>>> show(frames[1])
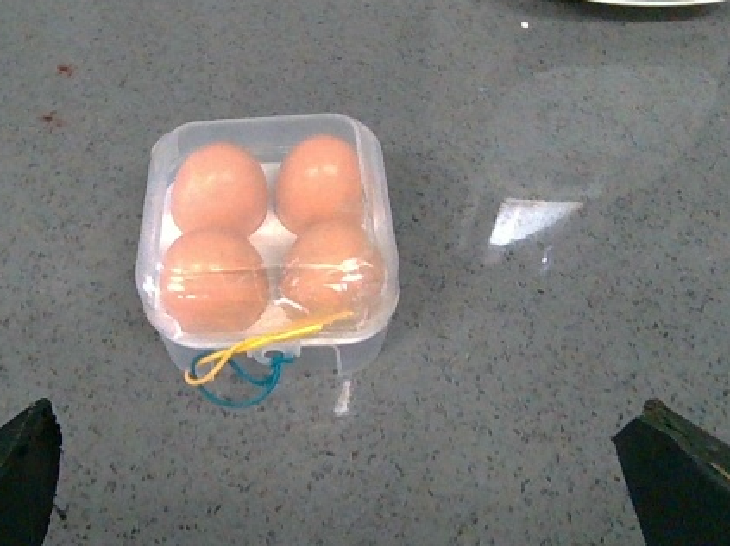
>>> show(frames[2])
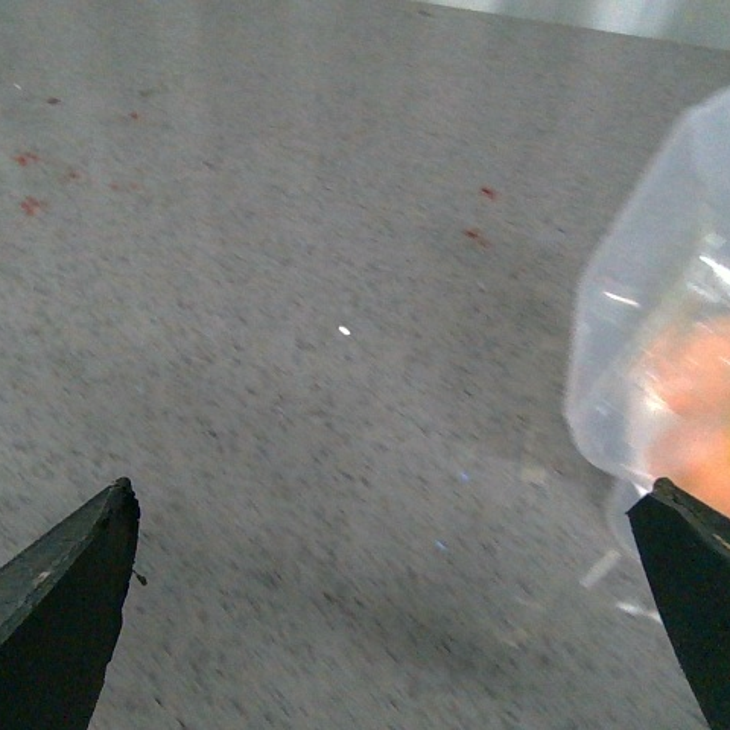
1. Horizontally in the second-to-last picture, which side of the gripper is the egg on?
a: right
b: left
b
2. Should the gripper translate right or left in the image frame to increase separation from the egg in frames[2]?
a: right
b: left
b
